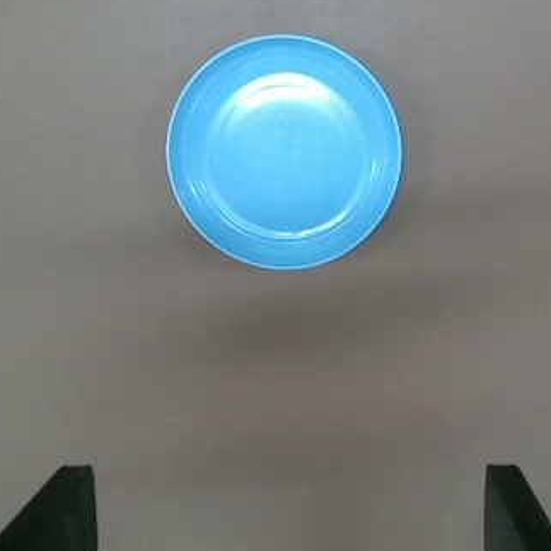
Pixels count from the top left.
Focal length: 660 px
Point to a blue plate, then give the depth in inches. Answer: (284, 150), 22.6in
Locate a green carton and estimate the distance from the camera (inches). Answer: No green carton in view.
